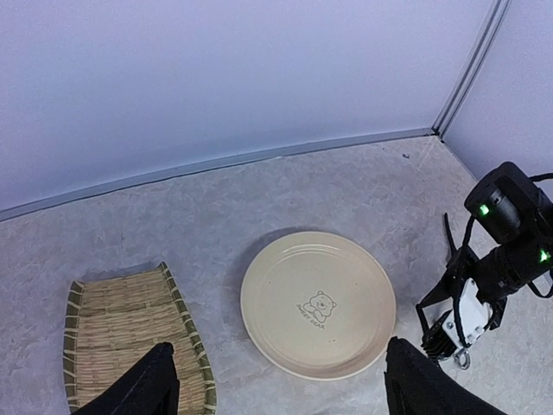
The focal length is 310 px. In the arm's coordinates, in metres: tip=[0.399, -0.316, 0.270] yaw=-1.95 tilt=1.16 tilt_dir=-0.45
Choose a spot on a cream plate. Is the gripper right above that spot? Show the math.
Cream plate: pixel (317, 300)
Spot straight below the gripper: (244, 403)
Error right in the image: about 0.089 m
Error up in the image: about 0.131 m
Image right, in the arm's axes = (cos(yaw), sin(yaw)) = (cos(-1.95), sin(-1.95)) = (-0.370, -0.929)
Image up, in the arm's axes = (-sin(yaw), cos(yaw)) = (0.929, -0.370)
Move = error right * image right + error up * image up = 0.089 * (-0.370, -0.929) + 0.131 * (0.929, -0.370) = (0.089, -0.131) m
New position = tip + move = (0.399, -0.316) + (0.089, -0.131) = (0.488, -0.447) m
Distance to move = sqrt(0.089^2 + (-0.131)^2) = 0.158 m
Lined up (within 0.02 m)? 0.158 >= 0.02, so no
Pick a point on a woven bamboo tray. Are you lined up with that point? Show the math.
Woven bamboo tray: pixel (117, 317)
Spot straight below the gripper: (244, 403)
Error right in the image: about -0.156 m
Error up in the image: about 0.082 m
Image right, in the arm's axes = (cos(yaw), sin(yaw)) = (cos(-1.95), sin(-1.95)) = (-0.370, -0.929)
Image up, in the arm's axes = (-sin(yaw), cos(yaw)) = (0.929, -0.370)
Move = error right * image right + error up * image up = -0.156 * (-0.370, -0.929) + 0.082 * (0.929, -0.370) = (0.134, 0.115) m
New position = tip + move = (0.399, -0.316) + (0.134, 0.115) = (0.533, -0.201) m
Distance to move = sqrt(0.134^2 + 0.115^2) = 0.177 m
Lined up (within 0.02 m)? 0.177 >= 0.02, so no
